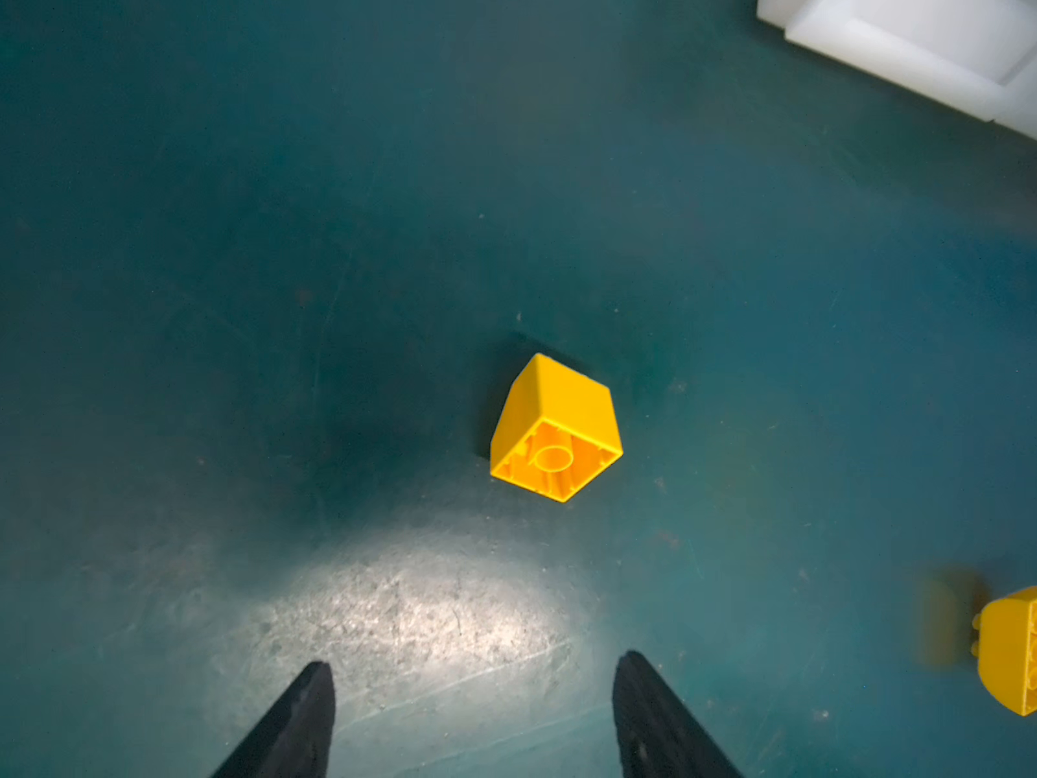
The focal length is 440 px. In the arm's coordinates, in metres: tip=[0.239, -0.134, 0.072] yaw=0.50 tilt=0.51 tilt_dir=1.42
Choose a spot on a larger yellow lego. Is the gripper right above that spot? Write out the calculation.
Larger yellow lego: at (556, 444)
Going straight down, the gripper lands at: (416, 546)
Offset right in the image ≈ 0.043 m
Offset up in the image ≈ 0.035 m
Image right, in the arm's axes = (cos(yaw), sin(yaw)) = (cos(0.50), sin(0.50)) = (0.878, 0.479)
Image up, in the arm's axes = (-sin(yaw), cos(yaw)) = (-0.479, 0.878)
Move = offset right * image right + offset up * image up = 0.043 * (0.878, 0.479) + 0.035 * (-0.479, 0.878) = (0.021, 0.051) m
Goal = tip + move = (0.239, -0.134) + (0.021, 0.051) = (0.260, -0.083) m
Distance to move = sqrt(0.021^2 + 0.051^2) = 0.055 m
Lined up (within 0.02 m)? 0.055 >= 0.02, so no
